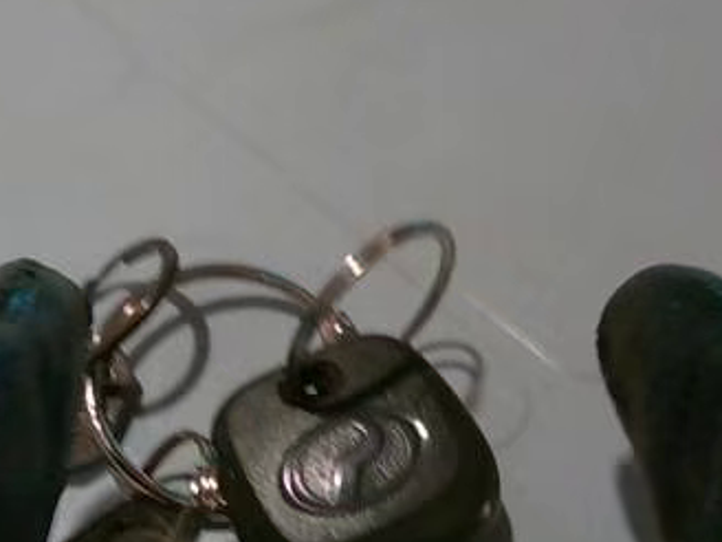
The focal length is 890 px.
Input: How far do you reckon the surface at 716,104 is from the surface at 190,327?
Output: 112 mm
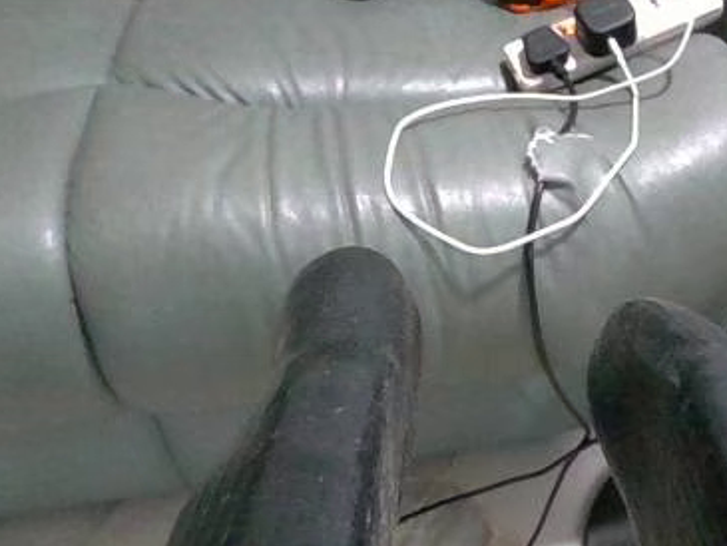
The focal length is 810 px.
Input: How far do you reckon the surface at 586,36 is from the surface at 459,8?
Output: 173 mm
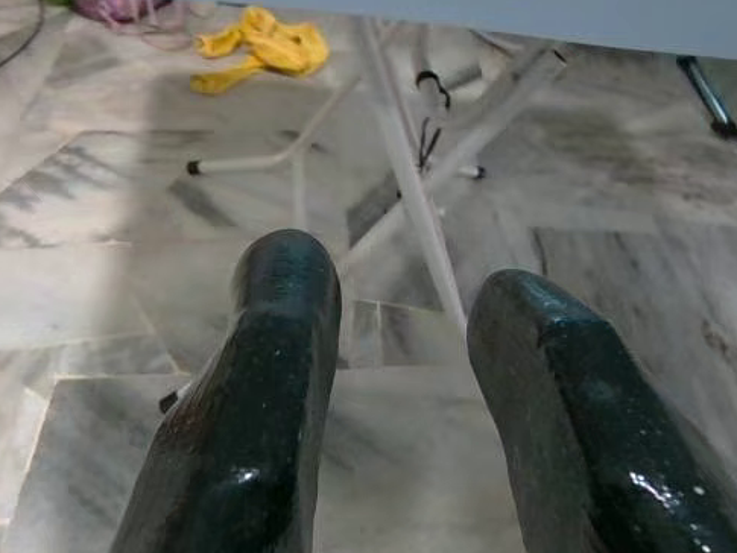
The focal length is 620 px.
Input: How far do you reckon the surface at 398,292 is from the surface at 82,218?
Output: 540 mm
